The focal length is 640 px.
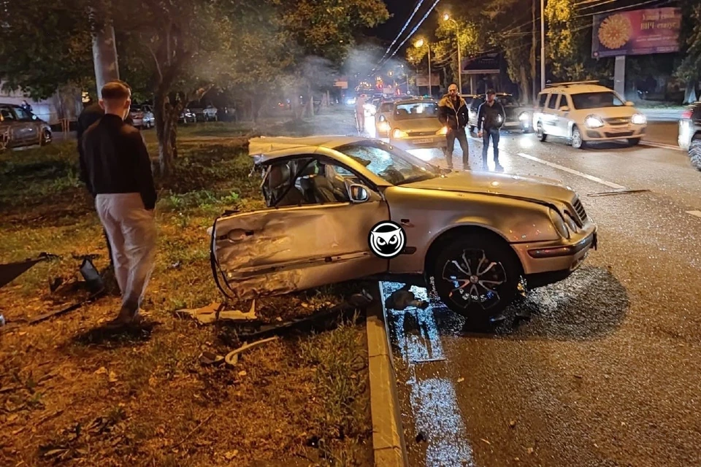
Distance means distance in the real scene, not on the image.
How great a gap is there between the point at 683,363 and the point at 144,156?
14.4 feet

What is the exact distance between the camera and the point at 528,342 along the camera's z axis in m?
5.17

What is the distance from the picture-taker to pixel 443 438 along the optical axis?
3.94m

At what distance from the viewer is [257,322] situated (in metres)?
5.55

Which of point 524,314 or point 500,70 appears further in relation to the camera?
point 500,70

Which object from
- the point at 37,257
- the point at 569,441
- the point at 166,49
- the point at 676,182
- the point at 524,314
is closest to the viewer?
the point at 569,441

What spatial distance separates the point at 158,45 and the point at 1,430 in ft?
41.4

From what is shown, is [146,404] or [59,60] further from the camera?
[59,60]

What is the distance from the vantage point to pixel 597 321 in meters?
5.48

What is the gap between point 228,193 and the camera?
12.8 m

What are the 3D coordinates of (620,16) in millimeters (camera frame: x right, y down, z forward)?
(16463, -13255, 39000)

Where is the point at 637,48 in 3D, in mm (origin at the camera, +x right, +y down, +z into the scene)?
(17572, -11349, 39188)

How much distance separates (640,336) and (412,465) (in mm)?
2487

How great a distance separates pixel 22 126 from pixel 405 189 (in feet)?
84.1

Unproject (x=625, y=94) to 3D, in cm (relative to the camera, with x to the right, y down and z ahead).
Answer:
(1993, -1009, 4634)

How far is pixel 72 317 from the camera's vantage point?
19.4ft

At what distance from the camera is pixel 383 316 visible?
18.2ft

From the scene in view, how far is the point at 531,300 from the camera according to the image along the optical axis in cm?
605

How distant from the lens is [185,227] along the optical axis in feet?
31.7

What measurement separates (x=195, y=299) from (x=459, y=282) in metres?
2.53

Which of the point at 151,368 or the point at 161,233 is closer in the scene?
the point at 151,368

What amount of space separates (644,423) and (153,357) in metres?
3.44

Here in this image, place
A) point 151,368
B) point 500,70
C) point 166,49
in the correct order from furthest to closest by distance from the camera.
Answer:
point 500,70, point 166,49, point 151,368
